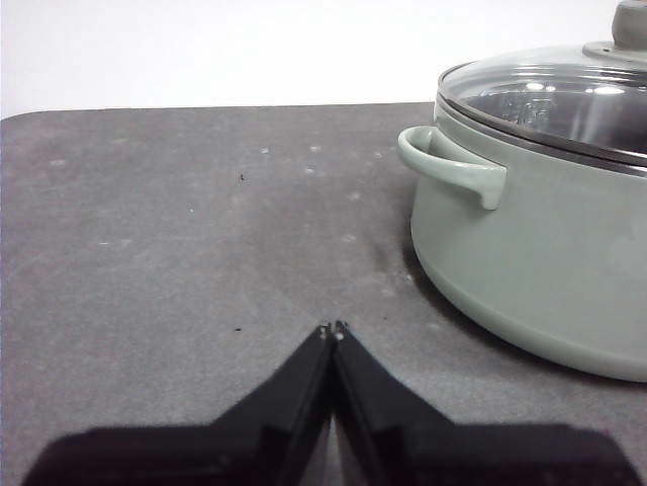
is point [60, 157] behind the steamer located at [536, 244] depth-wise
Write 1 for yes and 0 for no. 1
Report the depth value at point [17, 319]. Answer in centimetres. 30.9 centimetres
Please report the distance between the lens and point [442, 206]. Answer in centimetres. 28.2 centimetres
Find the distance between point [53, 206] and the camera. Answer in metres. 0.444 metres
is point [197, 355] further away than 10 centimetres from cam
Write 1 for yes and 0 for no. 1
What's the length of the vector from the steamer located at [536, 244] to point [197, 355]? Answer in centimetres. 20.6 centimetres
